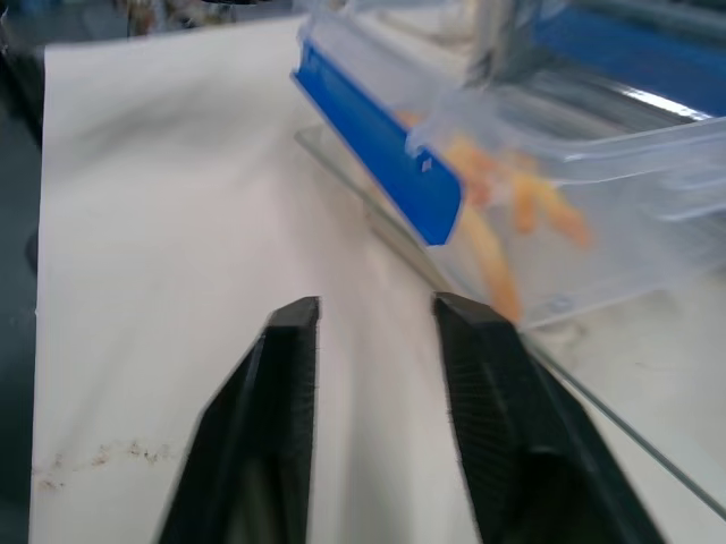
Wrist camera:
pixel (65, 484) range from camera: 16 centimeters.
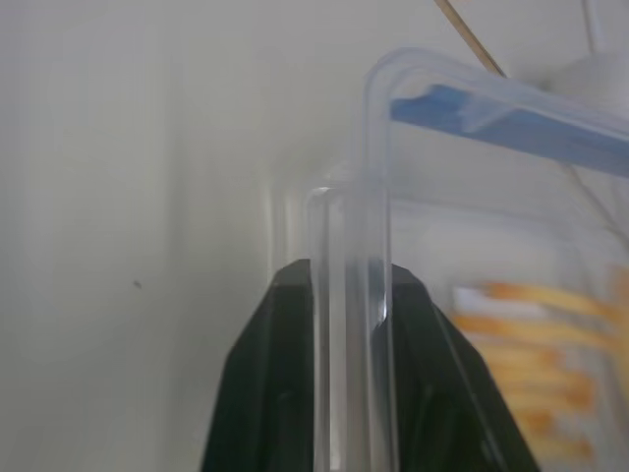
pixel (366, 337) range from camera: 7 centimeters.
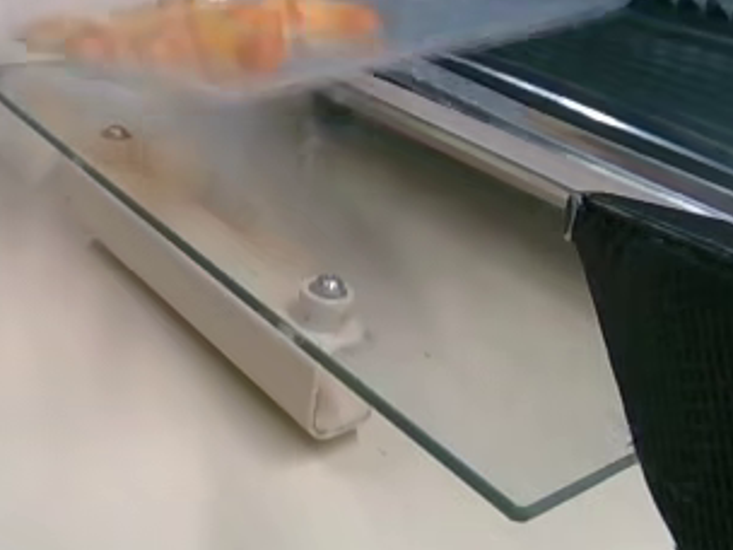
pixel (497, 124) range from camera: 35 centimeters.
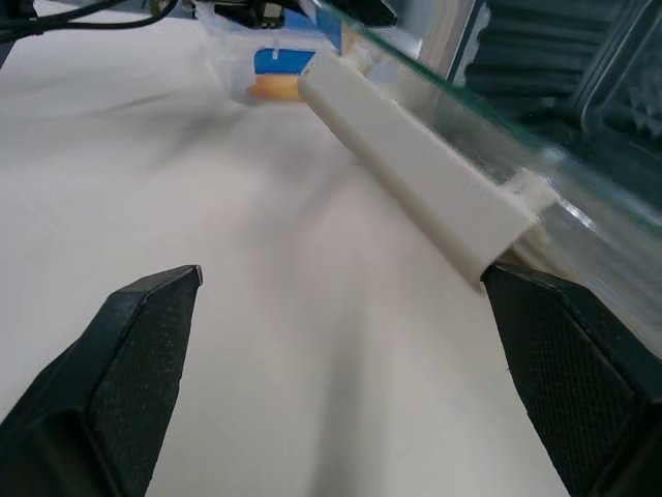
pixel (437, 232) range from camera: 11 centimeters.
